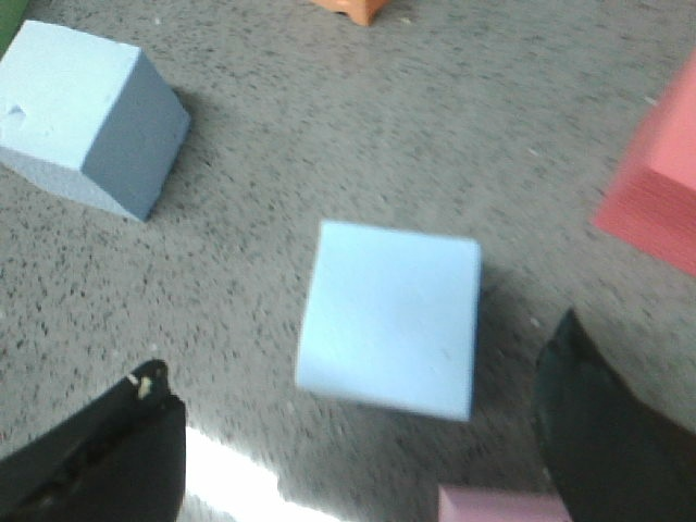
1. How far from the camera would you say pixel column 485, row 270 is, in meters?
That's 0.249 meters.
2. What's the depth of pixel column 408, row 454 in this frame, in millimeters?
Its depth is about 226 millimeters.
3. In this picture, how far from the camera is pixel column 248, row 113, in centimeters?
Somewhere near 28.5 centimeters.
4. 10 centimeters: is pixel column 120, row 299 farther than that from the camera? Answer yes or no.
Yes
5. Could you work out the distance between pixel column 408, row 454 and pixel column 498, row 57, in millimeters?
Somewhere around 203 millimeters.
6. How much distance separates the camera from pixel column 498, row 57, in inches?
Approximately 11.2 inches.
